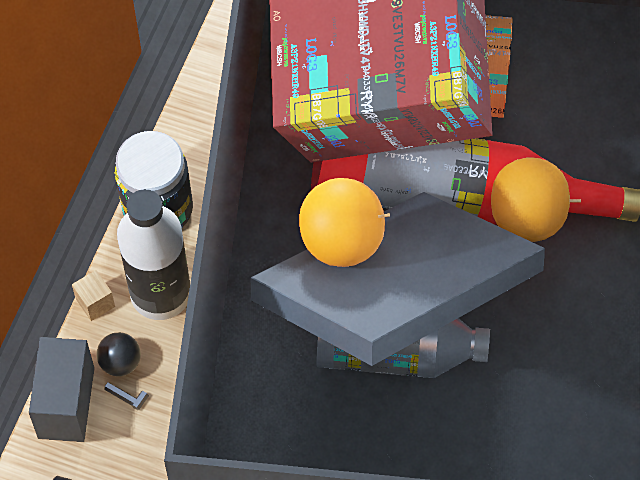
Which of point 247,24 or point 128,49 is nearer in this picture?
point 247,24

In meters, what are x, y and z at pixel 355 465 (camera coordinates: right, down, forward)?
(0.031, 0.200, 1.937)

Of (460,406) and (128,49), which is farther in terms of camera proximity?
(128,49)

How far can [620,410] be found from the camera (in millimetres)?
1956

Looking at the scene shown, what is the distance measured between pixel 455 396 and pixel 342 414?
0.103m

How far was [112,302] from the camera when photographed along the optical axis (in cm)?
200.0

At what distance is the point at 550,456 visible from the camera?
193.8 cm

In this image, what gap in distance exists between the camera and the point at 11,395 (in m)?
2.908

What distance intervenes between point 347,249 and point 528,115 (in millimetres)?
350

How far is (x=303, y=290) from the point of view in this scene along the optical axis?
5.976 ft

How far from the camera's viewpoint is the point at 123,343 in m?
1.952

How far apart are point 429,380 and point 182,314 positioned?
0.771 feet

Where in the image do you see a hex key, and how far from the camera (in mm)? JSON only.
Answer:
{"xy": [127, 396], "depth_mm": 1964}

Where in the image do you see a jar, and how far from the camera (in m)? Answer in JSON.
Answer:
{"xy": [155, 172], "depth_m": 1.962}

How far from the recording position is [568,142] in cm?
207.7

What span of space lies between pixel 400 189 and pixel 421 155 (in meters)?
0.036

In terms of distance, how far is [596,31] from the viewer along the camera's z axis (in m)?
2.131

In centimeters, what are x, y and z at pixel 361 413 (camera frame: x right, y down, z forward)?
(3.7, 15.5, 195.8)

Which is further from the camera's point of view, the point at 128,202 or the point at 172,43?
the point at 172,43
